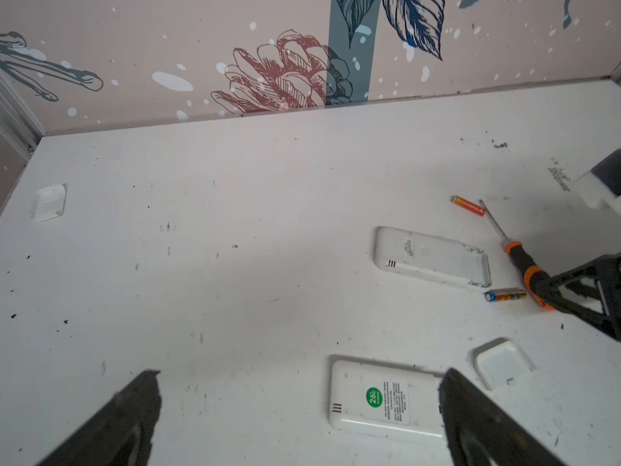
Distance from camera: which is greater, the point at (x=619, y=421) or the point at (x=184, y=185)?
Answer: The point at (x=184, y=185).
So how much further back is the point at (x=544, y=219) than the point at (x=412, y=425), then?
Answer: 14.8 centimetres.
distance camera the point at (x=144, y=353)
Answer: 29.7 centimetres.
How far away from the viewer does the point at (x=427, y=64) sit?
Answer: 55.4 centimetres.
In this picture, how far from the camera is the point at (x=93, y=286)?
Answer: 33.2 centimetres.
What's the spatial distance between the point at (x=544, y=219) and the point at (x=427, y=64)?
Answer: 33.3 centimetres.
